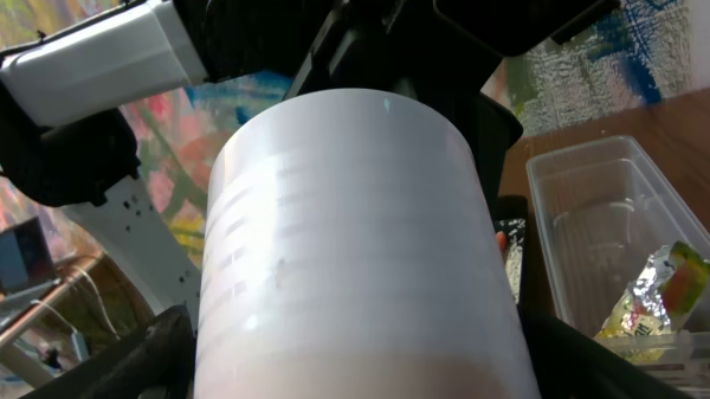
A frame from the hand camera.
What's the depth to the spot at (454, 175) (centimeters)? Estimated at 8.6cm.
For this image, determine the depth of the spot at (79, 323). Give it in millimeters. 1420mm from the camera.
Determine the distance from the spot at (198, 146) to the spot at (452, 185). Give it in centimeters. Estimated: 109.4cm.
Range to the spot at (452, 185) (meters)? The camera is 0.084m from the spot at (452, 185).
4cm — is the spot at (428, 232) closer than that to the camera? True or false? False.
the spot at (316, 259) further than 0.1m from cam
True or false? False.
